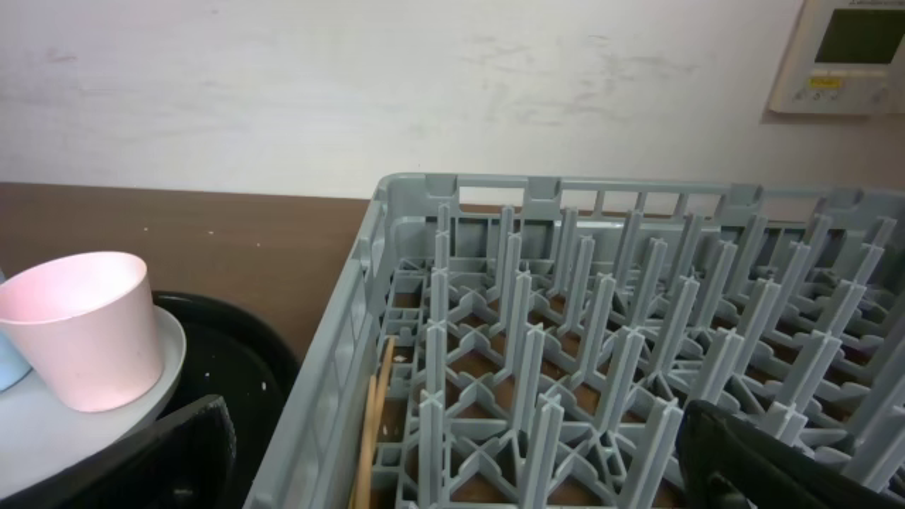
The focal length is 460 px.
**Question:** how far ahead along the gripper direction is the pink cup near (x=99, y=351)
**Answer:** 14.6 centimetres

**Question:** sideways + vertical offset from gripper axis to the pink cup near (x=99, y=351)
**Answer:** left: 20.7 centimetres, down: 9.3 centimetres

